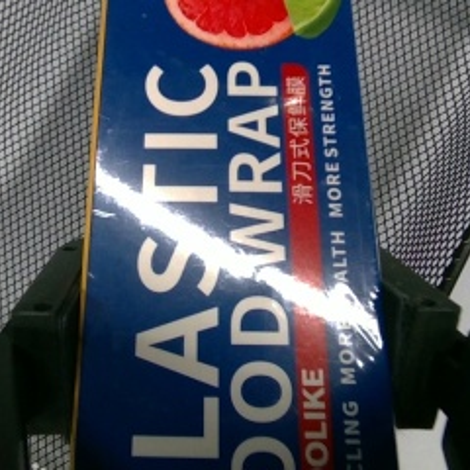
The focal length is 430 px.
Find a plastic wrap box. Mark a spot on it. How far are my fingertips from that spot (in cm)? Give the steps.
Where the fingertips would meet: at (213, 259), depth ≈ 11.2 cm
Plastic wrap box: at (235, 255), depth ≈ 7.6 cm
Forward = object depth − fingertip depth = 7.6 − 11.2 = -3.6 cm
Right of the fingertips ≈ 0.1 cm
Down from the fingertips ≈ -0.3 cm
Distance = √(forward² + right² + down²) = √((-3.6)² + 0.1² + (-0.3)²) = 3.6 cm
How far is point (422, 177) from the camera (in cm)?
18.4
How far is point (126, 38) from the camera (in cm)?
8.9
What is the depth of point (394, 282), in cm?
7.5
